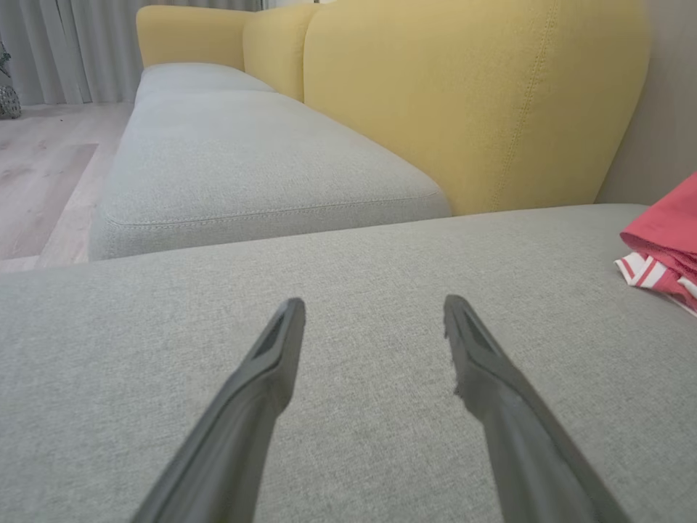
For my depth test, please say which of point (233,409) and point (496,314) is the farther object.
Looks like point (496,314).
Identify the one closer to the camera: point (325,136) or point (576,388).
Should be point (576,388).
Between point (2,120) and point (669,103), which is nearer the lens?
Point (669,103) is closest.
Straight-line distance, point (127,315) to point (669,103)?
Straight line: 85.5 centimeters.
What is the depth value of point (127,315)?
Its depth is about 23.9 centimeters.
